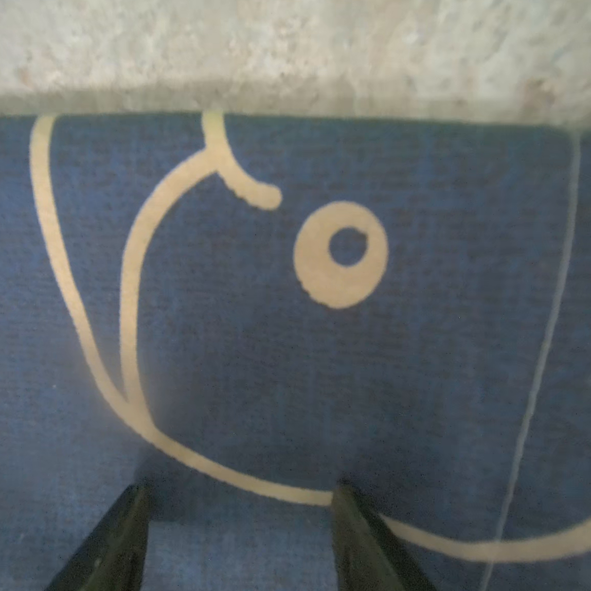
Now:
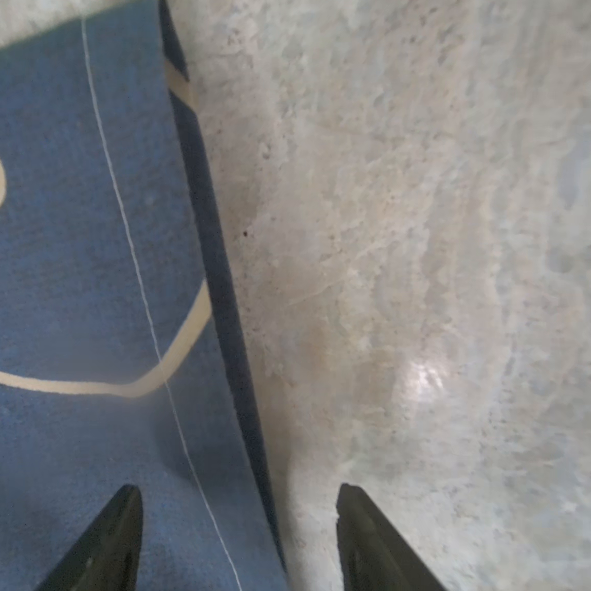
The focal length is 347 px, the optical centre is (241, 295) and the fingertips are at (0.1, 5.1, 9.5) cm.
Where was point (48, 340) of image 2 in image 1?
[310, 445]
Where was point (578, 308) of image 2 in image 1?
out of view
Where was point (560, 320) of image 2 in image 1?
out of view
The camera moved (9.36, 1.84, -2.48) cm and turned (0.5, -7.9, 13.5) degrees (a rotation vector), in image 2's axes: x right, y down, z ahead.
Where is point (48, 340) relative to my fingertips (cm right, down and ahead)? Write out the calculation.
Match in image 1: (310, 445)
Lens distortion: small
Without the rotation = (310, 445) rotated by (-0.5, 7.9, -13.5) degrees = (397, 428)
Parallax in x = 397 − 48 = 349 px
Pixels from centre = 397 − 241 = 156 px
Depth = (focal length × move right − pixels from centre × move ahead) / parallax = (347 × 9.36 − 156 × (-2.48)) / 349 = (3247.92 − (-386.88)) / 349 = 3634.8 / 349 = 10.4 cm
Right of the camera = (x − centre x) × depth / focal length = (48 − 241) × 10.4 / 347 = -5.8 cm
Down from the camera = (y − centre y) × depth / focal length = (340 − 295) × 10.4 / 347 = 1.3 cm
Offset = (right, down, depth) − fingertips = (-5.8, 1.3, 10.4) − (0.1, 5.1, 9.5) = (-5.9, -3.8, 0.9) cm
Is that point where the fingertips would close? no
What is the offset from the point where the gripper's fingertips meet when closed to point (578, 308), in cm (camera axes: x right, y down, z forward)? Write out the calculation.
Match in image 1: out of view, so can't triangulate
Depth by eye ≈ 8.4 cm
Right of the camera = (x − centre x) × depth / focal length = (578 − 241) × 8.4 / 347 = 8.2 cm
Down from the camera = (y − centre y) × depth / focal length = (308 − 295) × 8.4 / 347 = 0.3 cm
Offset = (right, down, depth) − fingertips = (8.2, 0.3, 8.4) − (0.1, 5.1, 9.5) = (8.1, -4.8, -1.1) cm
Is that point where the fingertips would close? no
